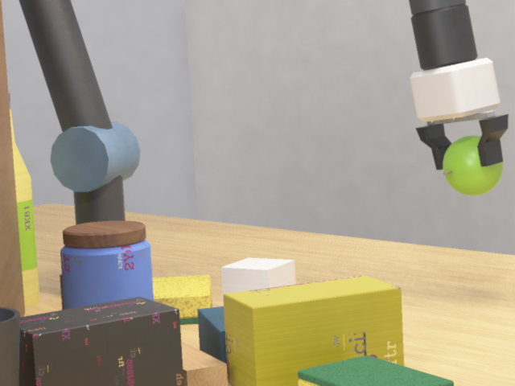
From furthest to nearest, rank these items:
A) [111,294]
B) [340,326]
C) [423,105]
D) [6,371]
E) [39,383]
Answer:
[423,105] → [111,294] → [340,326] → [39,383] → [6,371]

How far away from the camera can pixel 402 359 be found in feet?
3.43

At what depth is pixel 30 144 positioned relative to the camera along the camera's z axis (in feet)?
14.48

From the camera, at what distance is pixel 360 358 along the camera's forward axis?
1.00m

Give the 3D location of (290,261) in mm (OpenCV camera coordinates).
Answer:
(33, 69, 1298)

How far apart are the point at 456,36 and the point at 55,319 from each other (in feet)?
1.72

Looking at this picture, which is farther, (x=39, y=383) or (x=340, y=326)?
(x=340, y=326)

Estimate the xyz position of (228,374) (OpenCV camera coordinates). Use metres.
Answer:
(-0.024, 0.148, 1.059)

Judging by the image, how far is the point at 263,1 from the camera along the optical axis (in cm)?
434.8

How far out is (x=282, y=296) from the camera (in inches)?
40.51

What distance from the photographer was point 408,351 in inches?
44.63

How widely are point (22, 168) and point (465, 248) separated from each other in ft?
8.08

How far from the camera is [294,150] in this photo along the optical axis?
4303mm

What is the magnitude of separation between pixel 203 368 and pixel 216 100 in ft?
11.98

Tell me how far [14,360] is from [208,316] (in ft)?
1.07

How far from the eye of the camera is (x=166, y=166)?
15.548ft

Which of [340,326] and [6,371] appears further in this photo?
[340,326]
